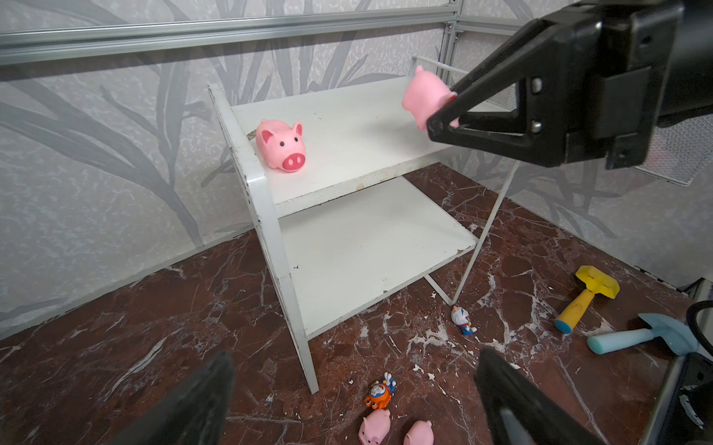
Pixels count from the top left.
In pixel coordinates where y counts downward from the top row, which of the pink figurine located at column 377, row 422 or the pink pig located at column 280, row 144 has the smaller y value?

The pink pig

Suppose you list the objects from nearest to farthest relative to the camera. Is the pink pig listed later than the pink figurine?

No

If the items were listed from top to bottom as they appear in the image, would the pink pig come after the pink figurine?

No

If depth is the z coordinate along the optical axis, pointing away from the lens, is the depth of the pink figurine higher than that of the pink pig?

Yes

